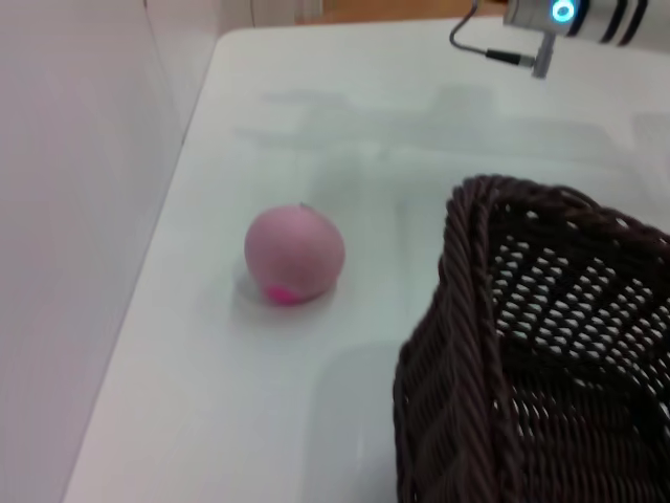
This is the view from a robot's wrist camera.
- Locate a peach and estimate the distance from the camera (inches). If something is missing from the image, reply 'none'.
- x=294, y=255, 18.0 inches
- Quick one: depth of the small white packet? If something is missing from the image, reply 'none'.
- none
